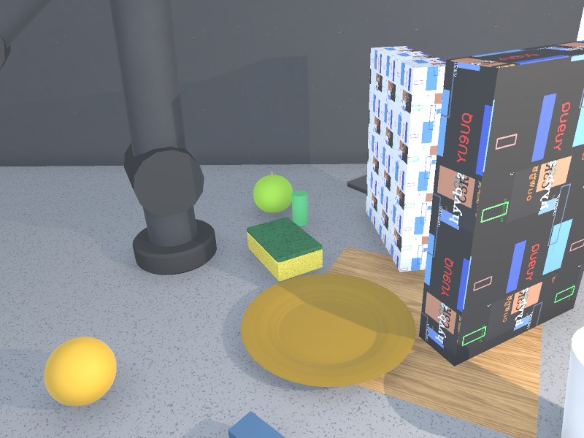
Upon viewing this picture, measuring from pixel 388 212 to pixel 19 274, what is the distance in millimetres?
562

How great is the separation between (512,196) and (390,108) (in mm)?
259

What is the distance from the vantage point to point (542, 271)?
0.511 m

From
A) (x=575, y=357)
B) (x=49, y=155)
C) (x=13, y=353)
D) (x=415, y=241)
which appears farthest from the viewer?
(x=49, y=155)

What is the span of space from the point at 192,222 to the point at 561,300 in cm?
49.9

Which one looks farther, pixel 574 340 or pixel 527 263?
pixel 527 263

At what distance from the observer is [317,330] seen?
55.7cm

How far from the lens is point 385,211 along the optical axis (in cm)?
71.3

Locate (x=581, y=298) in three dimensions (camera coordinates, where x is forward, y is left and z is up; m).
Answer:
(0.595, -0.367, -0.101)

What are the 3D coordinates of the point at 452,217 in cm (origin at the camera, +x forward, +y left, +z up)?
(44.7, -15.3, 0.2)

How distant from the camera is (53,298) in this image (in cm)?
64.7

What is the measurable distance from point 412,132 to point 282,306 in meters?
0.270

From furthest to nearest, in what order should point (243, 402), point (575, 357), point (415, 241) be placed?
point (415, 241), point (243, 402), point (575, 357)

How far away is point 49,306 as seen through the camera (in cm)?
63.1

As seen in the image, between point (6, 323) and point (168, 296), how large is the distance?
20.4 cm

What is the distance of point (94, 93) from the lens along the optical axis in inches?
41.55

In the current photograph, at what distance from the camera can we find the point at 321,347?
531mm

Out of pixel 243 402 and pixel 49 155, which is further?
pixel 49 155

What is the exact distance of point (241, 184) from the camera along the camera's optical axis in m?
0.990

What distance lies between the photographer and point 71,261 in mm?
734

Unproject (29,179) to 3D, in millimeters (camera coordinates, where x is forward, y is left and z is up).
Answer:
(1074, 600, 91)

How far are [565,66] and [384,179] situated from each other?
12.93 inches

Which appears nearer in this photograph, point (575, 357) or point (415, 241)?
point (575, 357)
